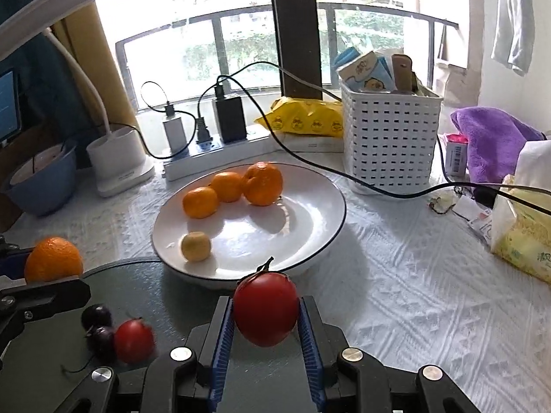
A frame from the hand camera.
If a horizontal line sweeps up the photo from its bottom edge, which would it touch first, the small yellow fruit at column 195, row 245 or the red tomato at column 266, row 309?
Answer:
the red tomato
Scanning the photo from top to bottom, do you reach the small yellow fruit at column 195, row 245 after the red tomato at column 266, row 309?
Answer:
no
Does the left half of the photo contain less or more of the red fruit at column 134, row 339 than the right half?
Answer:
more
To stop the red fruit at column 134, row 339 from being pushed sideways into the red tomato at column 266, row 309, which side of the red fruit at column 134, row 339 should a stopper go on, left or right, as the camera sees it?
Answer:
right
